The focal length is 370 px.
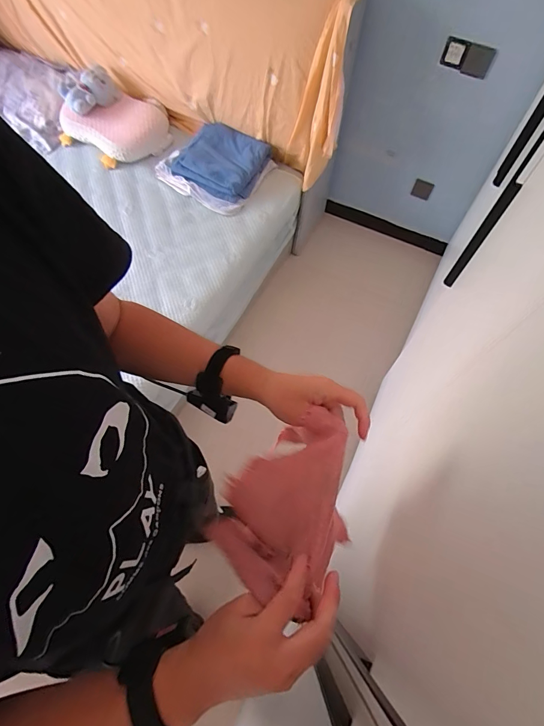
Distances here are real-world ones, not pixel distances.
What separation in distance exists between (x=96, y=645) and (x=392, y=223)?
2.052 meters

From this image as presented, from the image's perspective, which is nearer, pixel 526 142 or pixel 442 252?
pixel 526 142

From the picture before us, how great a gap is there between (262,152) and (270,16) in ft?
1.461

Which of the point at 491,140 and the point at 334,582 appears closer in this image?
the point at 334,582

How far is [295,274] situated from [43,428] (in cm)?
168.6

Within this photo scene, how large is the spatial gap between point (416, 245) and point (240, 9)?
1.269m

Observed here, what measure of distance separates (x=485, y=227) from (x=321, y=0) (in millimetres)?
953

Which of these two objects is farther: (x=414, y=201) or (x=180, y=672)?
(x=414, y=201)

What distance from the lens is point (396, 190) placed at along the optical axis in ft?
6.045

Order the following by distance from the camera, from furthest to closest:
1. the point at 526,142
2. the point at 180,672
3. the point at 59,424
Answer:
the point at 526,142 → the point at 59,424 → the point at 180,672

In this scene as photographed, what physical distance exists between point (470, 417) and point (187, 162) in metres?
1.495

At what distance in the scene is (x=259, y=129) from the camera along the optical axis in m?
1.586

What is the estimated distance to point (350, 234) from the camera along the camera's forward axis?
2.047 m

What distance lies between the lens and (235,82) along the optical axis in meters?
1.472

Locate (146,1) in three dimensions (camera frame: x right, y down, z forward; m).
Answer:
(-0.473, -1.359, 1.393)

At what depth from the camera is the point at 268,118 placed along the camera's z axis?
152.8 centimetres

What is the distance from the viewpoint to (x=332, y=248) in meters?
2.030

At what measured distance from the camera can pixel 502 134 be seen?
1426mm

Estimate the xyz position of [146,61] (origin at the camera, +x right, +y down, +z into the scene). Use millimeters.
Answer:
(-525, -1256, 1545)

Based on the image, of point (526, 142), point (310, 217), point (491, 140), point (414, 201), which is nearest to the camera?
point (526, 142)

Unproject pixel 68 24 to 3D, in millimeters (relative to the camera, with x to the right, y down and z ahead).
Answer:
(-873, -1448, 1585)

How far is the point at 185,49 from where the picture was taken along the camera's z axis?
57.51 inches

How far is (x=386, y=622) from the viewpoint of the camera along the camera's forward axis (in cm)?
103.4
